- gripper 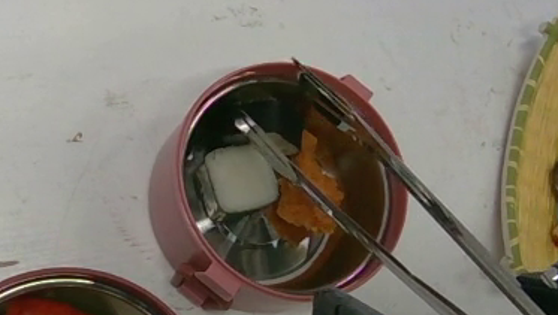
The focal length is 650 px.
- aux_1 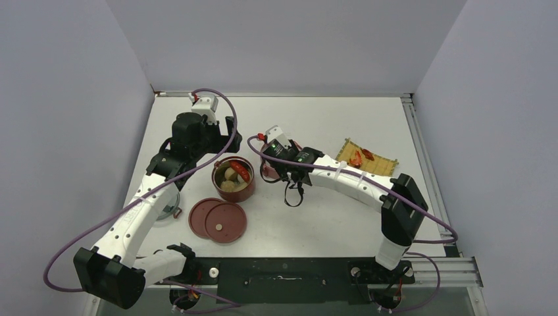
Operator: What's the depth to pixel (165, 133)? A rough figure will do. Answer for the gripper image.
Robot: About 43 cm.
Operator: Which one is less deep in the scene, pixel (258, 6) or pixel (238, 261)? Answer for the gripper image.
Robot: Pixel (238, 261) is the nearer one.
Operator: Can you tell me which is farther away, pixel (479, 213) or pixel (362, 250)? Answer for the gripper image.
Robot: Pixel (479, 213) is the farther one.
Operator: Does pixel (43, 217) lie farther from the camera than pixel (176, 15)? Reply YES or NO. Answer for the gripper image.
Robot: NO
